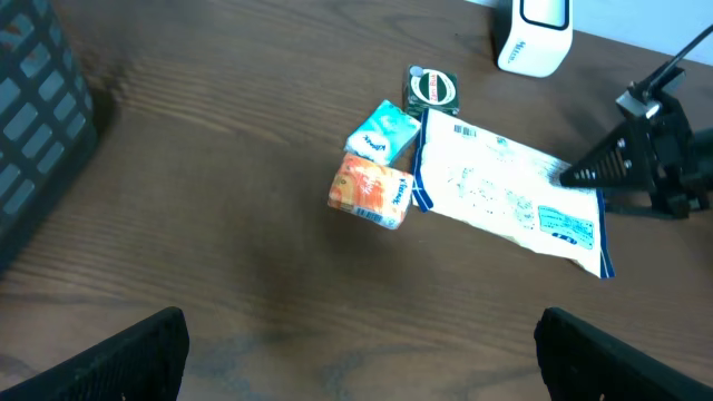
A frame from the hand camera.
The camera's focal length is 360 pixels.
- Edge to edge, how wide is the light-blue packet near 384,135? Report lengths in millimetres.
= 50
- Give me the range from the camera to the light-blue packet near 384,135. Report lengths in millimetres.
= 373
